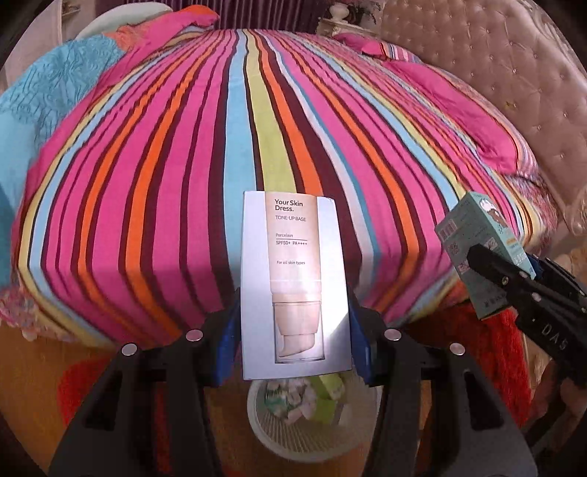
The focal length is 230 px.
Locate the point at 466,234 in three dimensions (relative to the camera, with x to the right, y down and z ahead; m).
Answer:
(0.124, -0.003, 0.128)

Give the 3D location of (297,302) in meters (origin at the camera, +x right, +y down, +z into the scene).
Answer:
(0.001, 0.026, 0.088)

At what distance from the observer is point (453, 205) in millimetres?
253

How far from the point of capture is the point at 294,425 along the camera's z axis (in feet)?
1.29

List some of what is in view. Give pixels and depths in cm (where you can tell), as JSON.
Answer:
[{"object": "striped cover", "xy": [256, 146], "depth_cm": 23.8}, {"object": "white slatted waste basket", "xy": [312, 438]}, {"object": "white skin-cream box", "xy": [295, 287], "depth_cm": 9.1}, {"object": "padded headboard", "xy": [515, 91]}, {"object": "red rug", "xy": [493, 353]}]

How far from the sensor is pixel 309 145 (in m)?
0.25

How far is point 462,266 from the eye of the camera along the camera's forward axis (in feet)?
0.43

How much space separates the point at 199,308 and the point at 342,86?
1.607ft

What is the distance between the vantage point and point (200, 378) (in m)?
0.06

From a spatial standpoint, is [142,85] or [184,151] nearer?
[184,151]

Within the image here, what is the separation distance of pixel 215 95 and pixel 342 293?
1.190 feet

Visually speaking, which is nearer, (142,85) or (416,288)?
(416,288)

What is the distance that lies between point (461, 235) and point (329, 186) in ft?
0.44

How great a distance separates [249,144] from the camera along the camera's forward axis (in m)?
0.24

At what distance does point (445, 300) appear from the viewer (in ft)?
1.14

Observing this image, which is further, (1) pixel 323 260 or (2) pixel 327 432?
(2) pixel 327 432

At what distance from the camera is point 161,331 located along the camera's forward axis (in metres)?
0.22
